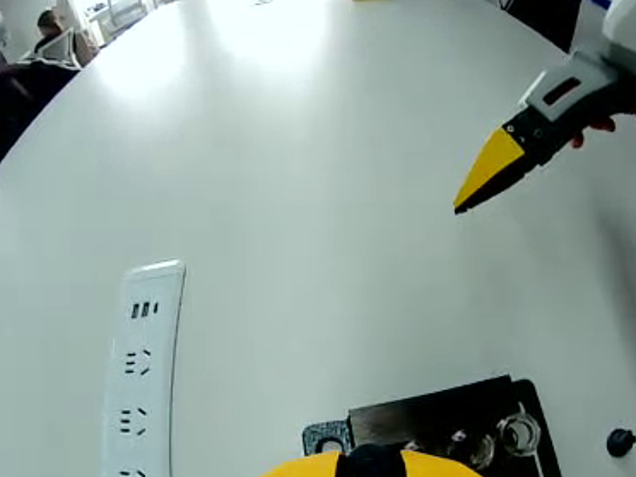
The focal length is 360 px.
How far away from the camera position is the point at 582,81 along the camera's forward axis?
14.2 cm

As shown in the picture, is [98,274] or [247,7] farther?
[247,7]

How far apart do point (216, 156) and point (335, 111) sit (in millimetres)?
136

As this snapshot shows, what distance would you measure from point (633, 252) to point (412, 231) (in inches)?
7.74

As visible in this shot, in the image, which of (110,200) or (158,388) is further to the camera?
(110,200)

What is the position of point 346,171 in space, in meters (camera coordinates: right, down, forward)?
(0.023, -0.059, 0.314)

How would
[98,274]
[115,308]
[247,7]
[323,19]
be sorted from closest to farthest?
[115,308], [98,274], [323,19], [247,7]

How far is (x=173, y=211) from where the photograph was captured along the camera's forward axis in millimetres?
319

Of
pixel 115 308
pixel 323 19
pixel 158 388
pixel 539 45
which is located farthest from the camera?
pixel 323 19

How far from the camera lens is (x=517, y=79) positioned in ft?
1.369

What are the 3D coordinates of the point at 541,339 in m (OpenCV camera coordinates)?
(0.140, 0.061, 0.190)

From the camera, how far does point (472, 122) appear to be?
0.348 metres

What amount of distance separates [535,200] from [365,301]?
175 millimetres

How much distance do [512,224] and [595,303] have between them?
0.296ft

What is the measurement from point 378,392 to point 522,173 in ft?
0.476

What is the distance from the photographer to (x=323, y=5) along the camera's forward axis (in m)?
0.756

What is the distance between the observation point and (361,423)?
140 millimetres

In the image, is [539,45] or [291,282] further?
[539,45]

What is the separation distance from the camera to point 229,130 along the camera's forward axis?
392 mm

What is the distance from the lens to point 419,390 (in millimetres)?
185

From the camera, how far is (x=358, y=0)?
767 millimetres

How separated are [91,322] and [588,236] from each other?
0.418 meters

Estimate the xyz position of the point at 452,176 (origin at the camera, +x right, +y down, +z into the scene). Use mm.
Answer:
(113, -56, 294)
